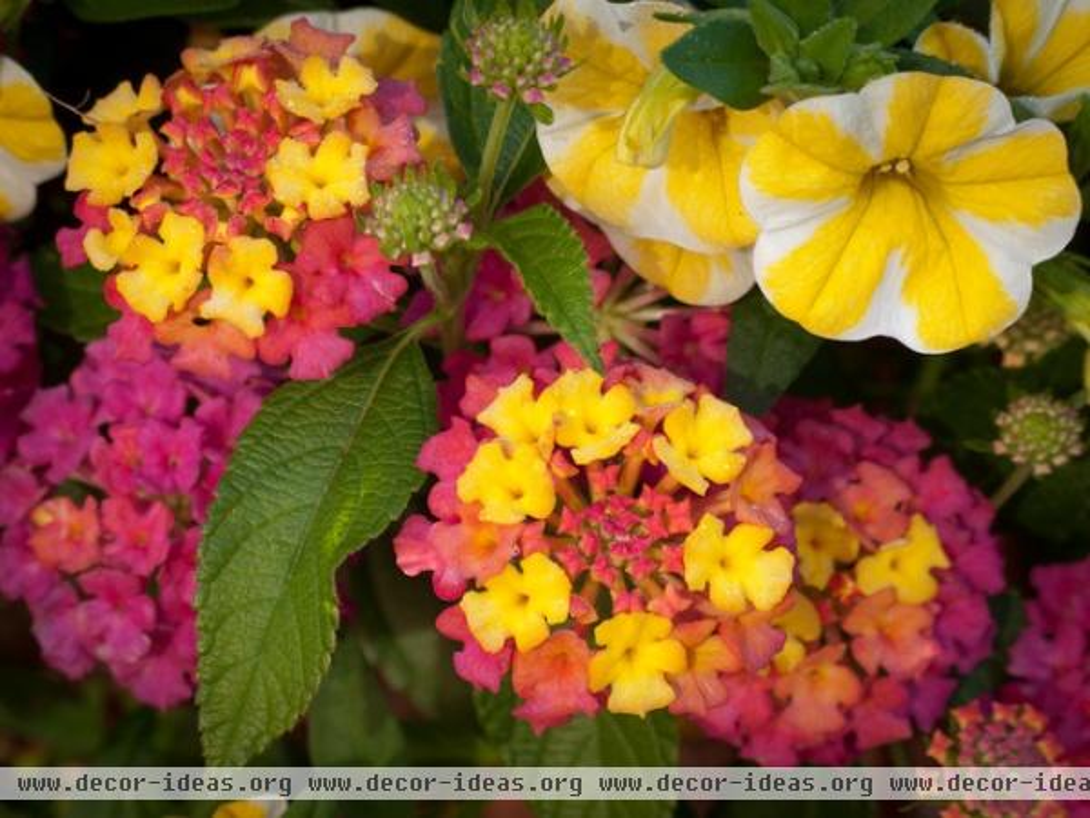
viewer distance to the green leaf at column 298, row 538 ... 21.2 cm.
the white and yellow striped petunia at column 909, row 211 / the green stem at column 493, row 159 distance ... 4.1 cm.
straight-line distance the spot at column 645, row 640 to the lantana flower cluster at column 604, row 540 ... 1.0 cm.
